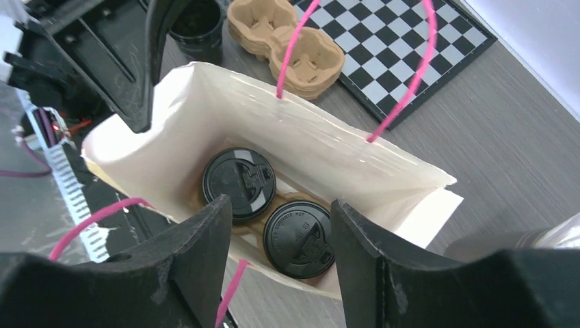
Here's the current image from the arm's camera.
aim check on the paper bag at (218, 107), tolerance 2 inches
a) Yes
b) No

b)

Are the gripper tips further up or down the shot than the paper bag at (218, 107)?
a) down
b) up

a)

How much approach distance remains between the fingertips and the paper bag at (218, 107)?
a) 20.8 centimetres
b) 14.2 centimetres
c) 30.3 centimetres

b)

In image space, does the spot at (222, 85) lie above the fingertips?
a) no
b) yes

b)

